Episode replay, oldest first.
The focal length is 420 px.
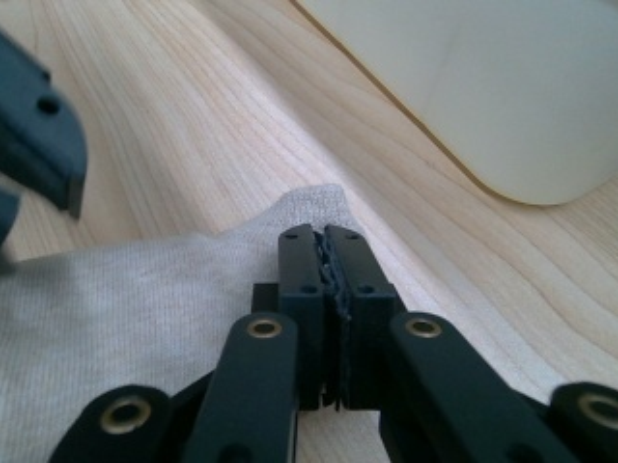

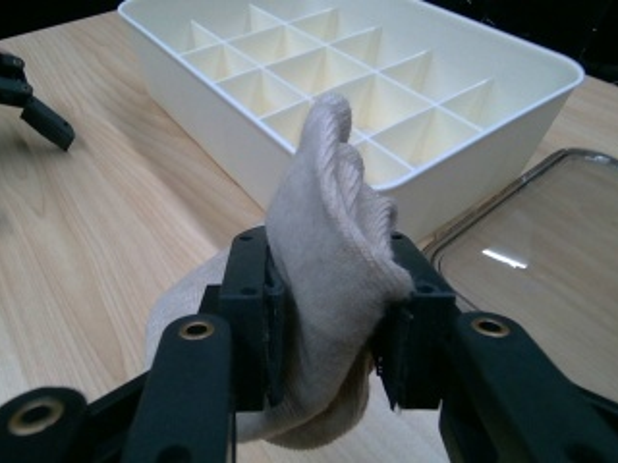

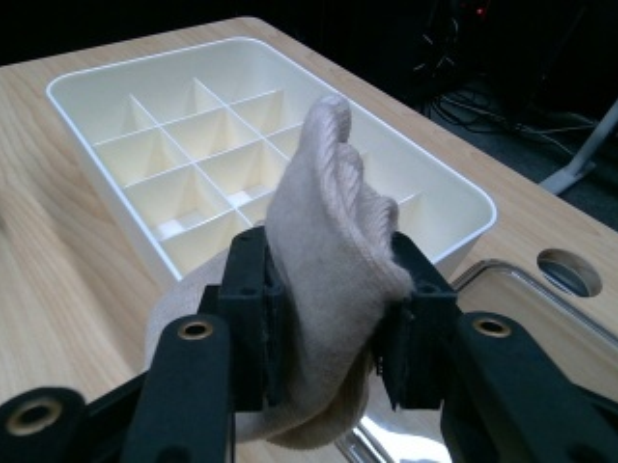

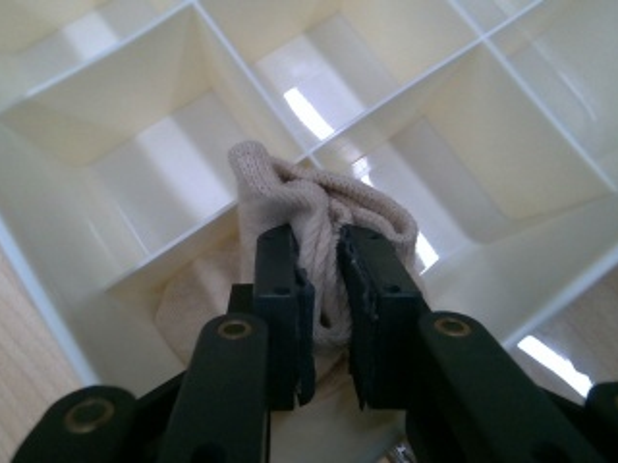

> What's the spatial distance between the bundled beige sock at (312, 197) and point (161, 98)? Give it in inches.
roughly 3.5 inches
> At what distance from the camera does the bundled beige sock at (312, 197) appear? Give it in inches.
roughly 3.5 inches
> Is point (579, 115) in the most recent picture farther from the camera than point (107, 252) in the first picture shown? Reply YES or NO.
YES
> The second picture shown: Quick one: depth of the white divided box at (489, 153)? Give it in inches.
roughly 9.3 inches
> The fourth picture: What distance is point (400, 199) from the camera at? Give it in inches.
roughly 6.4 inches
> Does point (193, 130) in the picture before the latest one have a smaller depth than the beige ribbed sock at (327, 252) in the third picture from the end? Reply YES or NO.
NO
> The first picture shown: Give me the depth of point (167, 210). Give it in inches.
roughly 5.5 inches
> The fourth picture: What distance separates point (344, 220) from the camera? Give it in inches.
roughly 3.7 inches
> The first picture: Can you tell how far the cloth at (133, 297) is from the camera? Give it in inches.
roughly 4.2 inches
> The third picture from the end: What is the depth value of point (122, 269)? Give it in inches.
roughly 9.7 inches
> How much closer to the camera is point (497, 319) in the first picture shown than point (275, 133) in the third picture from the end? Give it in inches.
3.0 inches
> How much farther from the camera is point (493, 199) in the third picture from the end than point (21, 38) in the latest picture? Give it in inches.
5.3 inches
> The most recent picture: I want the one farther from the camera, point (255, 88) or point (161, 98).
point (161, 98)
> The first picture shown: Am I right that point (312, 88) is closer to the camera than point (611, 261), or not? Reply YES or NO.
NO
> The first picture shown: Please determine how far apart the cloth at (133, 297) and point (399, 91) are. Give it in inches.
roughly 5.0 inches
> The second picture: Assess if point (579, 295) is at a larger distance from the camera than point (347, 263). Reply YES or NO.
YES
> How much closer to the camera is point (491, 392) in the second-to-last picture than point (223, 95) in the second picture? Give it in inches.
6.9 inches
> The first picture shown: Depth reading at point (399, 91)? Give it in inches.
roughly 6.7 inches
